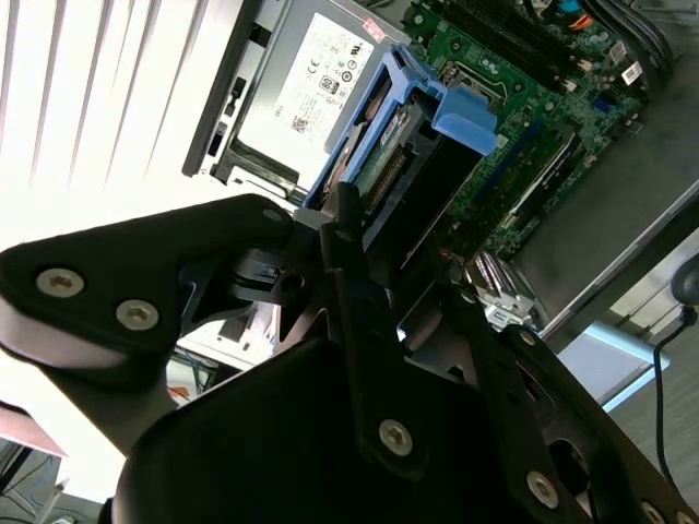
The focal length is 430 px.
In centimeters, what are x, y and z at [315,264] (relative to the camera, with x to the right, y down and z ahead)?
(-0.9, 0.1, 11.0)

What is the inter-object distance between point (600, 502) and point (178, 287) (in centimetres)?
9.2

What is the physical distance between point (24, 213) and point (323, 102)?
0.450 m

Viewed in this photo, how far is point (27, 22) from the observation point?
41.6 cm

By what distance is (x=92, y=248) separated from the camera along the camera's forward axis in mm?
76

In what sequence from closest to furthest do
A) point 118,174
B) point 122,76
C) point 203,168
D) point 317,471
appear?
point 317,471, point 203,168, point 122,76, point 118,174

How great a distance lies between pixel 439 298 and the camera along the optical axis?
0.403 ft

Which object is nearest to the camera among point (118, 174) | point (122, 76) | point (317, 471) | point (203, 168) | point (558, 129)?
point (317, 471)

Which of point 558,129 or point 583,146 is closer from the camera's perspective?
point 558,129

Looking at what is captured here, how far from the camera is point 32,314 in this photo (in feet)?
0.203

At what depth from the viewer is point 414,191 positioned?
13.2cm

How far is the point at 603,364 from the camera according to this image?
0.595 meters

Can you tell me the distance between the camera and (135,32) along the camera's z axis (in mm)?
418

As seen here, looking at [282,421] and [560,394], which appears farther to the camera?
[560,394]

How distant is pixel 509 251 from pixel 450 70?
223mm

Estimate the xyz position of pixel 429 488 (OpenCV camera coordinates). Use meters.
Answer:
(0.013, 0.036, 0.067)

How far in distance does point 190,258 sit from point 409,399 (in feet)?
0.163

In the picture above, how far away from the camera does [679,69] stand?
406 millimetres

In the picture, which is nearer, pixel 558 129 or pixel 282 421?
pixel 282 421

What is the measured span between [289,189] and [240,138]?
2.00 inches

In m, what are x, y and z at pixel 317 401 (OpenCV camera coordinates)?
(-0.005, 0.024, 0.074)

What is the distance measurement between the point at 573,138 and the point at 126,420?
414 mm

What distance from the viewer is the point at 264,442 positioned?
0.064 metres
